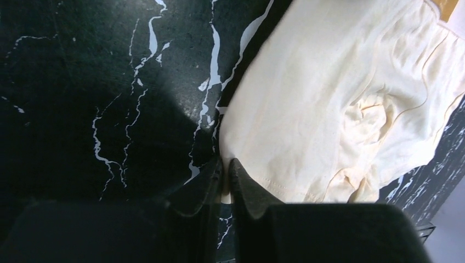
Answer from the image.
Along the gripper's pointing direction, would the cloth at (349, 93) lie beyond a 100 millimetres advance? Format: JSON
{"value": false}
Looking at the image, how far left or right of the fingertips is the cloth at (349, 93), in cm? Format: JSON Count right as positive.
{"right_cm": 9.8}
